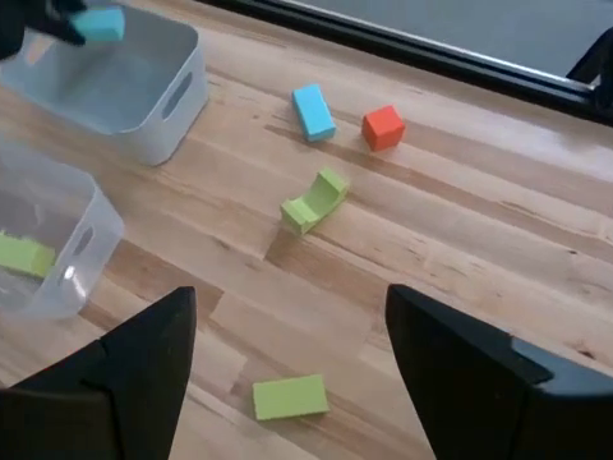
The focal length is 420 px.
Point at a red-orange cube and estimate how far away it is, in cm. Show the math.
Position in the image: (383, 127)
Endpoints: (364, 137), (402, 121)
Size in the image = √((402 - 364)² + (137 - 121)²) = 41 px
True size ≈ 3.9 cm
Distance from the camera = focal length · true size / size in the image = 420 · 3.9 / 41 = 40.0 cm
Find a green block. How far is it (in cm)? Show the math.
Position in the image: (293, 396)
Endpoints: (255, 403), (324, 393)
Size in the image = √((324 - 255)² + (403 - 393)²) = 70 px
True size ≈ 6.0 cm
Distance from the camera = focal length · true size / size in the image = 420 · 6.0 / 70 = 36.0 cm
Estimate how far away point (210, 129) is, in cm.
47.3
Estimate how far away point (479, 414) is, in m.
0.070
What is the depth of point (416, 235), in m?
0.402
